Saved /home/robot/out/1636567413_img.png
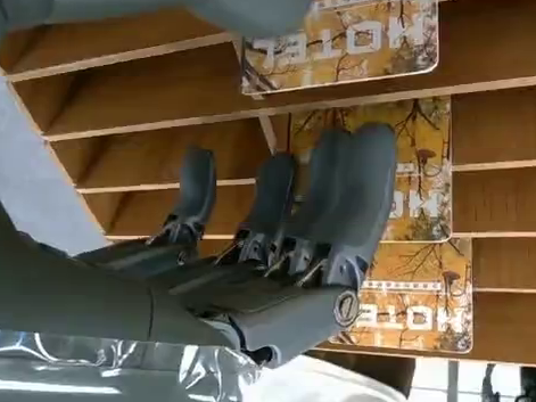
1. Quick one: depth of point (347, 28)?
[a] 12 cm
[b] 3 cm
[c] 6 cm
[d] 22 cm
[a] 12 cm
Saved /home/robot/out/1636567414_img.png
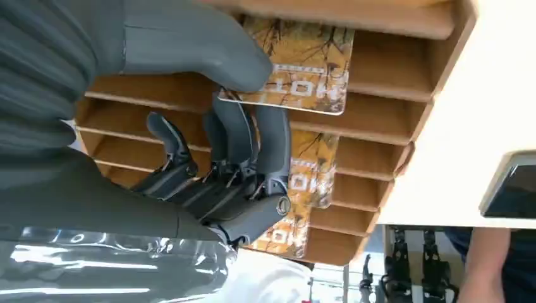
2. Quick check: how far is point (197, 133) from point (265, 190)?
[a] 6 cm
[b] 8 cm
[b] 8 cm
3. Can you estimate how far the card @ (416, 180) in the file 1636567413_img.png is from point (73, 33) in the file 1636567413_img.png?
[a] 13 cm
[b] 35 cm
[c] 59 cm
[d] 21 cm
[a] 13 cm
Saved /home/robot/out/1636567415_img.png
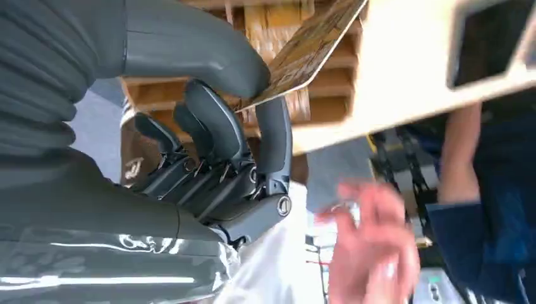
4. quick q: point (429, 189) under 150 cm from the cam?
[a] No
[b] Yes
[a] No
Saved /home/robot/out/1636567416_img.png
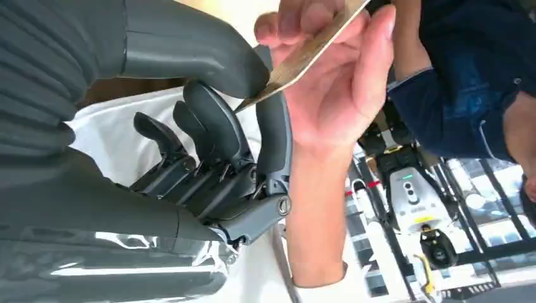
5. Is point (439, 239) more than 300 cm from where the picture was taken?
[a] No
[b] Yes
[a] No
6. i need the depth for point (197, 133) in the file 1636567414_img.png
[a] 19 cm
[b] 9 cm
[a] 19 cm
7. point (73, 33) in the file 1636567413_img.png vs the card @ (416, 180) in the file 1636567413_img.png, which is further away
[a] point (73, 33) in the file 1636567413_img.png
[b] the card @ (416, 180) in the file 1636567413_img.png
[a] point (73, 33) in the file 1636567413_img.png
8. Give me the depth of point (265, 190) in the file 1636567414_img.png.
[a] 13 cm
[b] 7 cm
[a] 13 cm
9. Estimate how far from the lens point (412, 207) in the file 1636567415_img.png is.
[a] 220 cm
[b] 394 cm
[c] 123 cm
[a] 220 cm
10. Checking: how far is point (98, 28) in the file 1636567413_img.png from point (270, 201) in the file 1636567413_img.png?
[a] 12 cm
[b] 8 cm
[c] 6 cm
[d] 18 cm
[b] 8 cm
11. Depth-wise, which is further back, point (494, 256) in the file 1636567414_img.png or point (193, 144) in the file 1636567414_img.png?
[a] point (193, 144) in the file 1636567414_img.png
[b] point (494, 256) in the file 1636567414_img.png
[b] point (494, 256) in the file 1636567414_img.png
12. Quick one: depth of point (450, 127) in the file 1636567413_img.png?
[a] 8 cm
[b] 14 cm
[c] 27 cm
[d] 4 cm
[b] 14 cm
